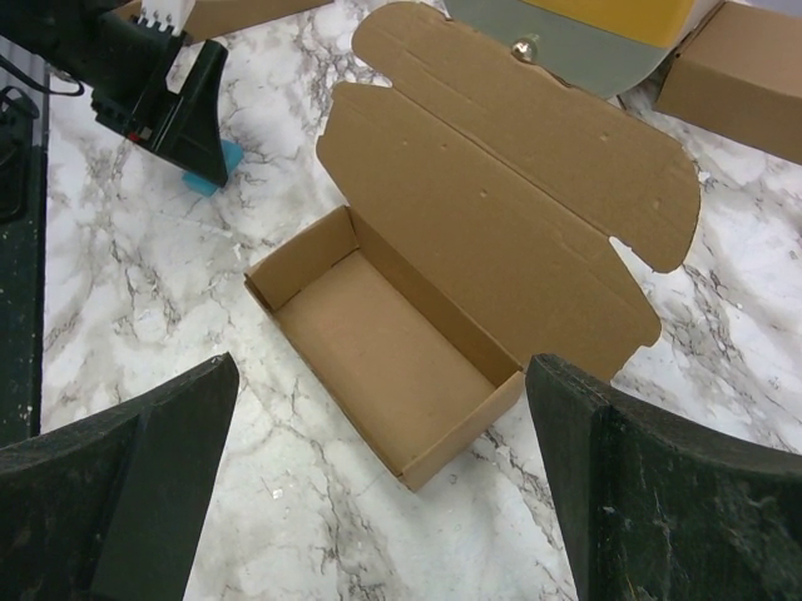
Quick check: is the plain brown cardboard paper box near <489, 178> more than 4 in away from the fingertips on the gripper, as the crow flies? Write 1 for yes and 0 for no.
1
in the image, relative to the plain brown cardboard paper box near <489, 178>, is the small blue block near <232, 150> left or right?
left
Would the fingertips end up beyond the small blue block near <232, 150> if the gripper moved forward exactly 7 in? Write 1 for yes and 0 for no.
0
